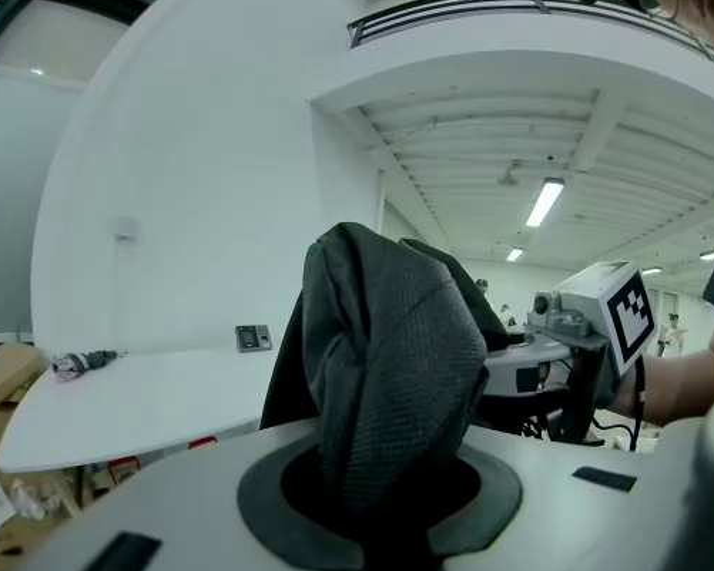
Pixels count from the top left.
Operator: What's the camera's distance to the point at (379,117)?
Robot: Around 5.6ft.
Operator: What's the camera's distance to the point at (374,180)?
Robot: Around 7.3ft.
Operator: What's the camera's distance to the point at (519,234)?
Robot: Around 12.1ft.
Operator: What's the camera's distance to the point at (490,155)?
Robot: Around 6.1ft.
Operator: What's the camera's distance to the point at (385,204)?
Robot: Around 9.3ft.
